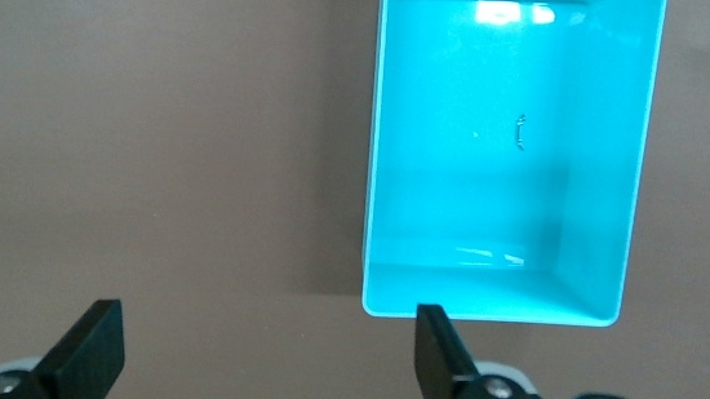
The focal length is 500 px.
left or right from the gripper to the bin at (496,195): right
remaining gripper advance to the bin at (496,195) (cm): 37.7
